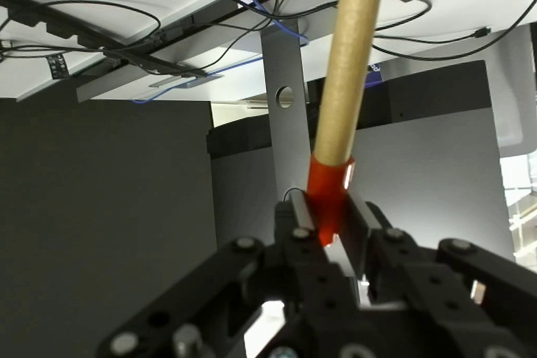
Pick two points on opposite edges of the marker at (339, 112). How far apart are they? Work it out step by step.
True size ≈ 1.4 cm
Endpoints: (321, 109), (358, 116)
Size in pixels = √((358 - 321)² + (116 - 109)²) = 38 px
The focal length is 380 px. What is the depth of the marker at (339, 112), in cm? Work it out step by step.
Depth = focal length × true size / size in pixels = 380 × 1.4 / 38 = 14.0 cm
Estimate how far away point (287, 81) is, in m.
0.702
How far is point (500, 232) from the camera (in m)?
0.577
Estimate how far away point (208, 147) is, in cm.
96.7
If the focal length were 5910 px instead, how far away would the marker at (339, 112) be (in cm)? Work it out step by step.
Depth = focal length × true size / size in pixels = 5910 × 1.4 / 38 = 217.7 cm
